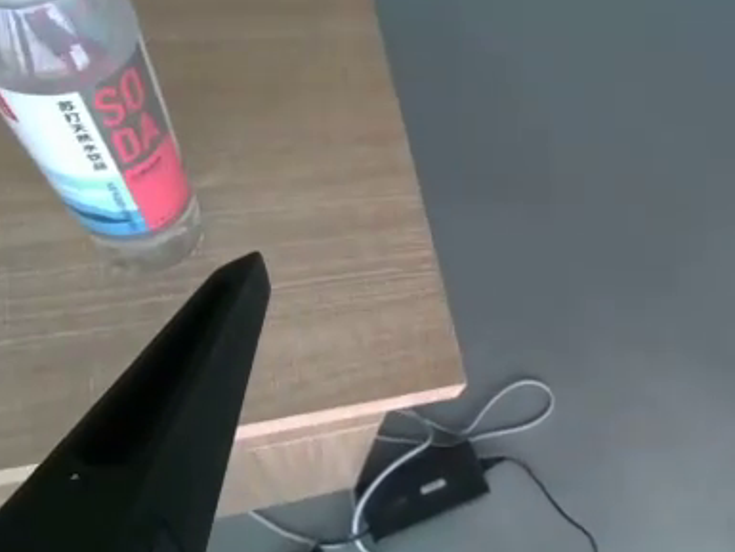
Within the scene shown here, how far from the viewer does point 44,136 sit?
9.97 inches

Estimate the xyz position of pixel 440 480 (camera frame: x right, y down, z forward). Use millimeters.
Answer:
(119, 331, 991)

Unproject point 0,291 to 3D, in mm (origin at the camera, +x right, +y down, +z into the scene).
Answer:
(-192, 9, 360)

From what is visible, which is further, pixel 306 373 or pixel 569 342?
pixel 569 342

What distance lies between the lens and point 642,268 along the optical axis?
120.7cm

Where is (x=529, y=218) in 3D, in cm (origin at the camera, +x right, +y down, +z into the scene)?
(32.6, -11.5, 122.2)

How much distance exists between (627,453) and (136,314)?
960 millimetres

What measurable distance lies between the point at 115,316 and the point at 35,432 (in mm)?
69

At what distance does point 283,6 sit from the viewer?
1.509 ft

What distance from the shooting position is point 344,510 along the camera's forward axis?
97.6cm

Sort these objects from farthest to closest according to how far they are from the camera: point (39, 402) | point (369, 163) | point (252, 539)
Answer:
1. point (252, 539)
2. point (369, 163)
3. point (39, 402)

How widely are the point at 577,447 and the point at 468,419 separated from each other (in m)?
0.205

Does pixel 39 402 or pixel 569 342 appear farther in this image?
pixel 569 342

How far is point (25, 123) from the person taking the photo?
24.8cm

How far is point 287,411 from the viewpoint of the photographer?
0.344 m

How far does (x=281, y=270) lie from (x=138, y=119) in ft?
0.443

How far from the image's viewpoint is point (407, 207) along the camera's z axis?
403mm

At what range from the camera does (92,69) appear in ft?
0.763

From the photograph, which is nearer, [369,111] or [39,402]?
[39,402]

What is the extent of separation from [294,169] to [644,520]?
943 millimetres

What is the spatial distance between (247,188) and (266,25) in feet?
0.425

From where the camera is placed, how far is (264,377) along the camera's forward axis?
1.151ft

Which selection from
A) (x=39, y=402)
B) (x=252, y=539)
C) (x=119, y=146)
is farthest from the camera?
(x=252, y=539)
